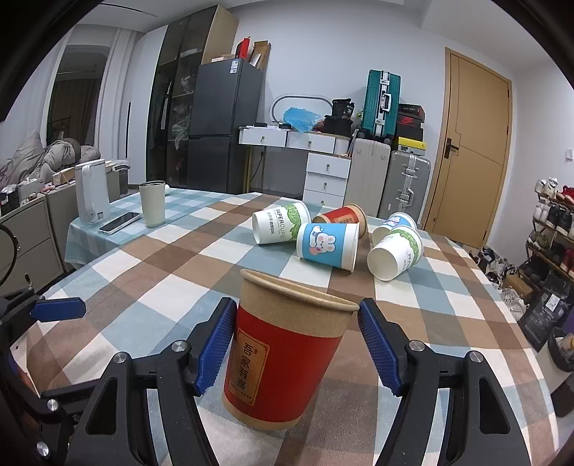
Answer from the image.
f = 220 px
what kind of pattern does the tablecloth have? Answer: it has a checked pattern of blue, brown, white and beige squares.
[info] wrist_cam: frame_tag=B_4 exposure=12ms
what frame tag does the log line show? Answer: the frame tag is B_4.
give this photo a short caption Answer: gripper reaching for a cup
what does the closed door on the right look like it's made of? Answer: it looks like it's made of wood.
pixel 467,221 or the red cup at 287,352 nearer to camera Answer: red cup at 287,352
